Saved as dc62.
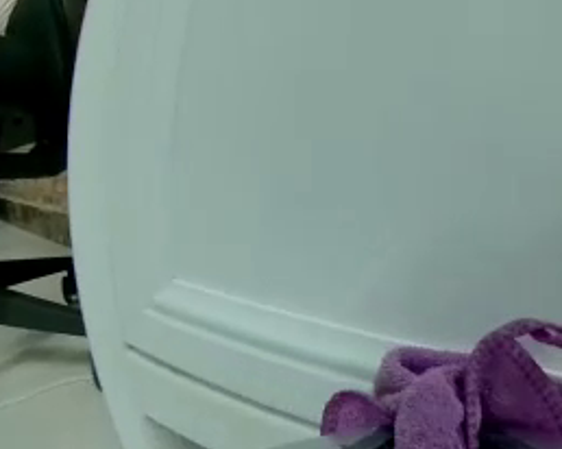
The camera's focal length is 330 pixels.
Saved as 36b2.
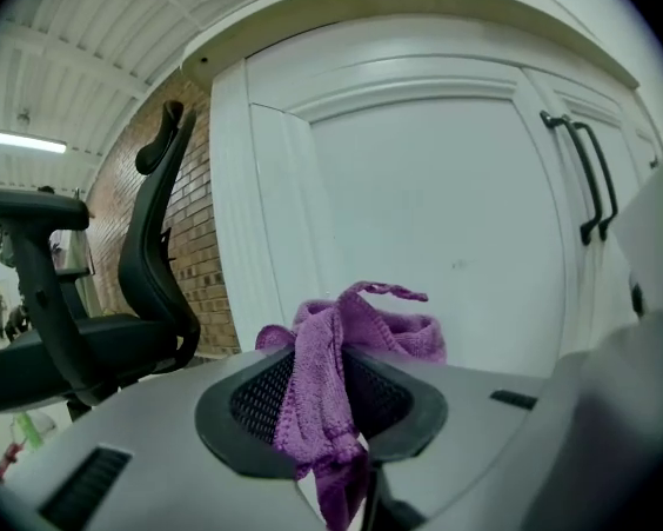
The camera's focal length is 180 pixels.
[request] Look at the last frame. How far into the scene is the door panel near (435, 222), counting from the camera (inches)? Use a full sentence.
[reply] The camera is separated from the door panel near (435, 222) by 4.2 in.
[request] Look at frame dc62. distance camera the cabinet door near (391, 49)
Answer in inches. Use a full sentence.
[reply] The camera is separated from the cabinet door near (391, 49) by 9.7 in.
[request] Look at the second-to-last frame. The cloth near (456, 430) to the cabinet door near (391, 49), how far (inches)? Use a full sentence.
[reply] As the crow flies, the cloth near (456, 430) to the cabinet door near (391, 49) is 10.7 in.
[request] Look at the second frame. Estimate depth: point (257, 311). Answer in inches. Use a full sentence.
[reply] Point (257, 311) sits 5.2 in from the camera.
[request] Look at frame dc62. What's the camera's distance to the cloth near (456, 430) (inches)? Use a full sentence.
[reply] The scene depth at the cloth near (456, 430) is 2.8 in.
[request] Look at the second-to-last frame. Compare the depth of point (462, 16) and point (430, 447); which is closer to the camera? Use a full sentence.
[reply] Looking at point (462, 16) and point (430, 447), the camera sits closer to point (430, 447).
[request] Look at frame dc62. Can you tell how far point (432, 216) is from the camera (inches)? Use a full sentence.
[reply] Relative to the camera, point (432, 216) sits at a depth of 9.5 in.
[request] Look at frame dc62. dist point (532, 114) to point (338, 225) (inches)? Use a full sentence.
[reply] The direct distance between point (532, 114) and point (338, 225) works out to 7.2 in.
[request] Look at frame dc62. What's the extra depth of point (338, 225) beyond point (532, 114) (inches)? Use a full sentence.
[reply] From the camera, point (338, 225) is more distant than point (532, 114) by 3.9 in.
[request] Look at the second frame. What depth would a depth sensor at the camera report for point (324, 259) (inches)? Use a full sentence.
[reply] Relative to the camera, point (324, 259) sits at a depth of 4.8 in.
